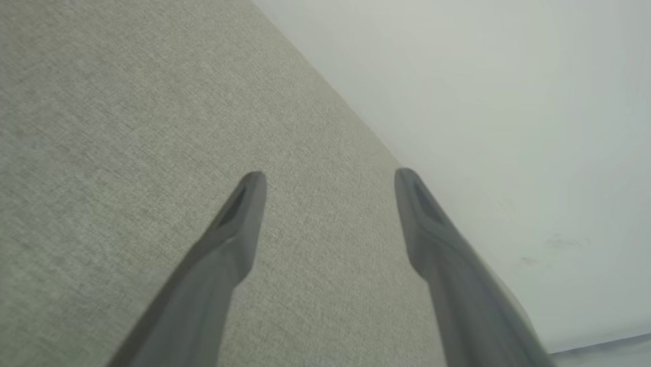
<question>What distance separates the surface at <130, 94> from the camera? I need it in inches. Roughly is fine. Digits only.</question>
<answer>8</answer>
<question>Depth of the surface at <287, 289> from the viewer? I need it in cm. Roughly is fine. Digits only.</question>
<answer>23</answer>
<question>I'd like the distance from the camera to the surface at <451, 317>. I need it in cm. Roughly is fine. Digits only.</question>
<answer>7</answer>
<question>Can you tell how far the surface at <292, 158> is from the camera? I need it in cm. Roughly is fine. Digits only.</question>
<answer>29</answer>
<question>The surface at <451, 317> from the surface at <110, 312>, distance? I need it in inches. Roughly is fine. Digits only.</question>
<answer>6</answer>
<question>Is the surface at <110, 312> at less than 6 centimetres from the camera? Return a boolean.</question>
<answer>False</answer>
